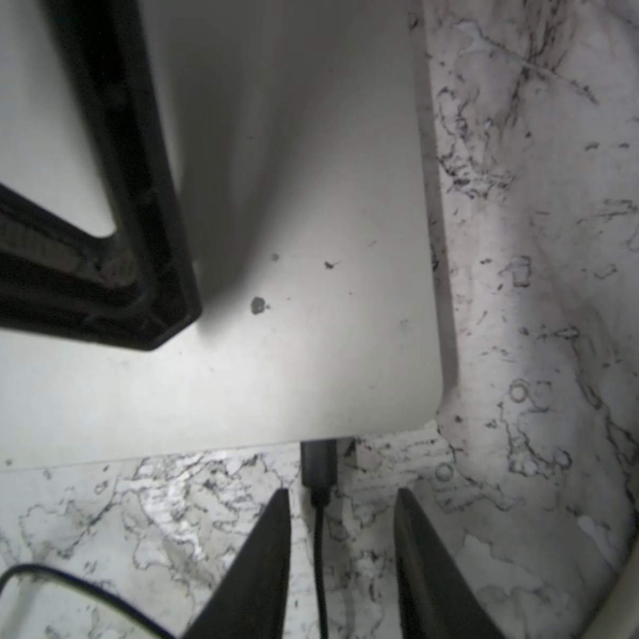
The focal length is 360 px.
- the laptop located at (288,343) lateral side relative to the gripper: left
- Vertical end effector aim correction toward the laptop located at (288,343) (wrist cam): up
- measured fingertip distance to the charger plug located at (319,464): 0.5 inches
